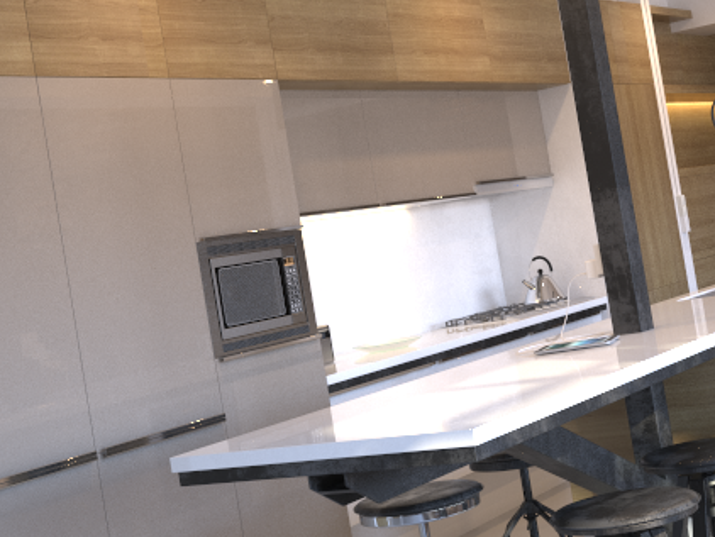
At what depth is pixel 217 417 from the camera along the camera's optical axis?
5112 millimetres

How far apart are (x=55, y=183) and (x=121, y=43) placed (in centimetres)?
59

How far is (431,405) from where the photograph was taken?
12.0 feet

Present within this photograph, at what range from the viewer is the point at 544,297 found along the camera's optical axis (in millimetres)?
7619

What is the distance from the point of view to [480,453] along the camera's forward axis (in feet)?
10.2

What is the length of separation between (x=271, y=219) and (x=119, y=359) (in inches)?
37.4

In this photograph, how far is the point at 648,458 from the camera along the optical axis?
4018 millimetres

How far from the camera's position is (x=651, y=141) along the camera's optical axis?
848 cm

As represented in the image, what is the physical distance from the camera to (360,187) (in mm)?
6366

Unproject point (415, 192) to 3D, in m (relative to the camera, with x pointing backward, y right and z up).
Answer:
(-6.72, 0.26, 0.34)

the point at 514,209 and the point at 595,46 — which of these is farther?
the point at 514,209

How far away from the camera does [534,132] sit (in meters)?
7.74

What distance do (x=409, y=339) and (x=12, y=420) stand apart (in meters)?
2.51

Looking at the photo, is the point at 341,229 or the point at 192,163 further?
the point at 341,229

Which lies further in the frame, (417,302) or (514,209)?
(514,209)

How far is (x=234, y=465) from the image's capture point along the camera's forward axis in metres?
3.44

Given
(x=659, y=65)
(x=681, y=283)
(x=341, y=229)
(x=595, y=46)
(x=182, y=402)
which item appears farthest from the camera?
(x=659, y=65)

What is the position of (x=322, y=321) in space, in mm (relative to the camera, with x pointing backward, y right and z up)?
(-6709, -148, -229)

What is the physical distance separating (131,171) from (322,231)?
1.93 m

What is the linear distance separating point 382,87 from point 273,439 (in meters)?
3.18

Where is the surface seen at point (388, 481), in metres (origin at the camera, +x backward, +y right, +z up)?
(-3.44, 0.07, -0.48)

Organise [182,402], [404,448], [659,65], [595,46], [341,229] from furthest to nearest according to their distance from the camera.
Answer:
[659,65], [341,229], [182,402], [595,46], [404,448]

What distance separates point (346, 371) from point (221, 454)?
233cm
